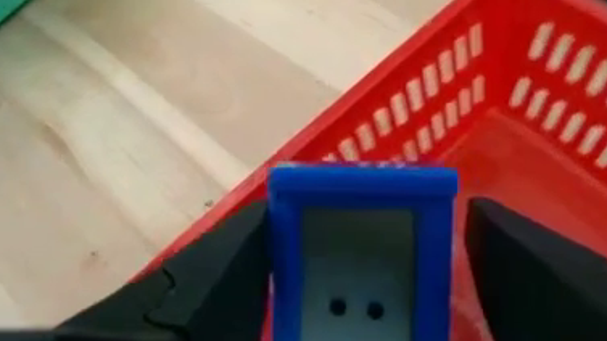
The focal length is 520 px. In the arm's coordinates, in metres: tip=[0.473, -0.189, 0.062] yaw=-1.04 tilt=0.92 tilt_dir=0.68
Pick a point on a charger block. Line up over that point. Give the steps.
Charger block: pixel (363, 217)
Going straight down, the gripper lands at: (376, 220)
Gap right in the image ≈ -0.002 m
Gap up in the image ≈ -0.005 m
Image right, in the arm's axes = (cos(yaw), sin(yaw)) = (cos(-1.04), sin(-1.04)) = (0.506, -0.862)
Image up, in the arm's axes = (-sin(yaw), cos(yaw)) = (0.862, 0.506)
Move = gap right × image right + gap up × image up = -0.002 × (0.506, -0.862) + (-0.005) × (0.862, 0.506) = (-0.005, -0.001) m
New position = tip + move = (0.473, -0.189) + (-0.005, -0.001) = (0.468, -0.190) m
Distance to move = √((-0.005)² + (-0.001)²) = 0.005 m
Lined up to begin with (within 0.02 m)? 0.005 < 0.02, so yes
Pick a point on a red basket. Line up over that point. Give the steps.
Red basket: pixel (588, 126)
Going straight down, the gripper lands at: (376, 220)
Gap right in the image ≈ 0.063 m
Gap up in the image ≈ 0.046 m
Image right, in the arm's axes = (cos(yaw), sin(yaw)) = (cos(-1.04), sin(-1.04)) = (0.506, -0.862)
Image up, in the arm's axes = (-sin(yaw), cos(yaw)) = (0.862, 0.506)
Move = gap right × image right + gap up × image up = 0.063 × (0.506, -0.862) + 0.046 × (0.862, 0.506) = (0.072, -0.031) m
New position = tip + move = (0.473, -0.189) + (0.072, -0.031) = (0.545, -0.220) m
Distance to move = √(0.072² + (-0.031)²) = 0.078 m
Lined up to begin with (within 0.02 m)? 0.078 ≥ 0.02, so no
